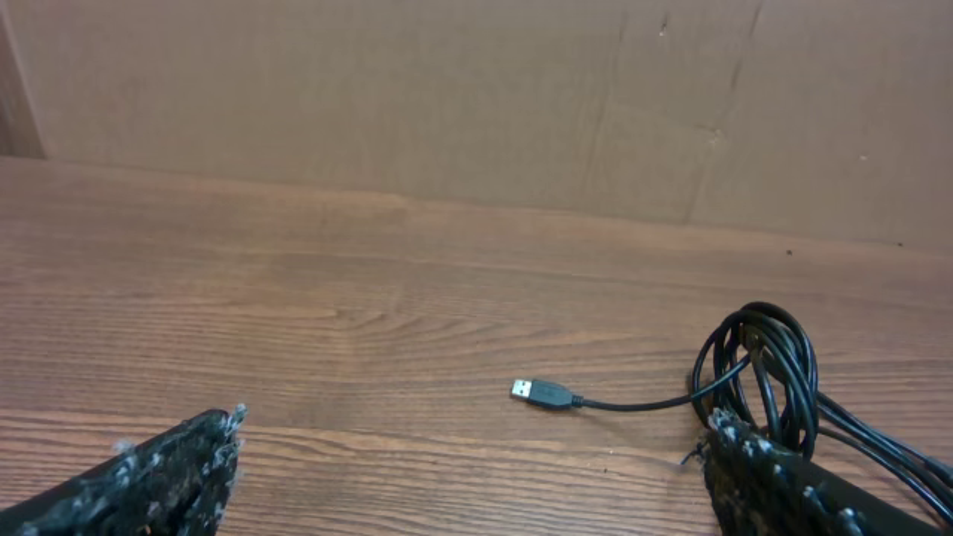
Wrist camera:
For the small connector at (547, 395), what's the left/right correction for the gripper in inches? Leave out the unit. Count right as positive. +1.9
Need depth of the small connector at (547, 395) from the camera. I need it in inches. Leave out the unit. 12.9
